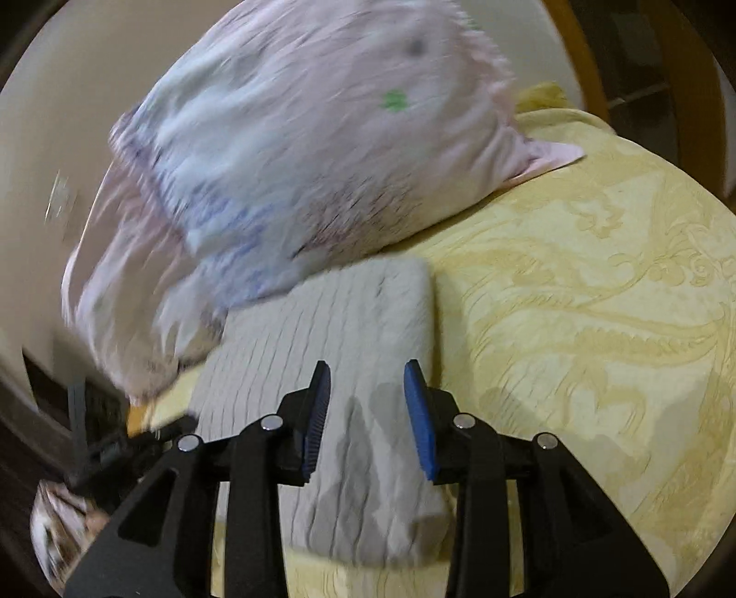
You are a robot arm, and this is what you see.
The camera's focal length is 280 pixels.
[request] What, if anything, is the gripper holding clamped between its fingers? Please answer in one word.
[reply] Nothing
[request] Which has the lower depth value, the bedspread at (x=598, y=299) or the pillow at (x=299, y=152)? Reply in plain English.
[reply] The bedspread.
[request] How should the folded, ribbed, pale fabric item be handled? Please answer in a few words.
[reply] Pinch gently; avoid snagging the fabric.
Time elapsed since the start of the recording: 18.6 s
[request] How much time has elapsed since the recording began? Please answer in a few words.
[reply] 18.6 seconds
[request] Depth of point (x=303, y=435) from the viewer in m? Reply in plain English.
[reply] Its depth is about 0.077 m.
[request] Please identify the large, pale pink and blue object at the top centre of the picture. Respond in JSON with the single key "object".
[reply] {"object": "pillow"}
